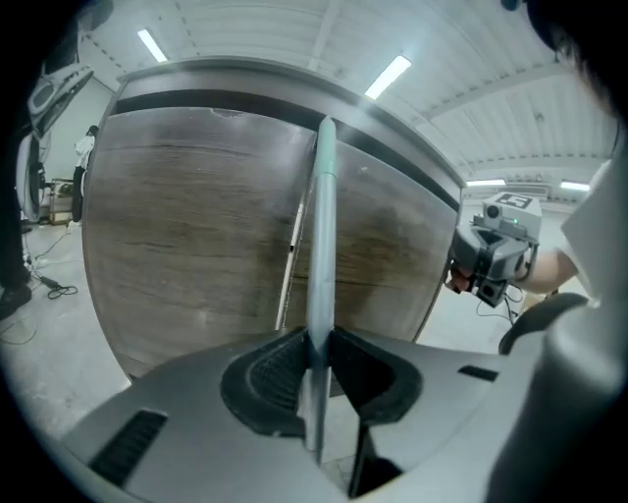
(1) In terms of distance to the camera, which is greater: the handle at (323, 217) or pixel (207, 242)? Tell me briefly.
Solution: Farther: pixel (207, 242)
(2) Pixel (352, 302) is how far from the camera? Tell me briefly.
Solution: About 26.0 centimeters.
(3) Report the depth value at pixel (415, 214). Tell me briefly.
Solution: 25.9 centimeters, roughly.
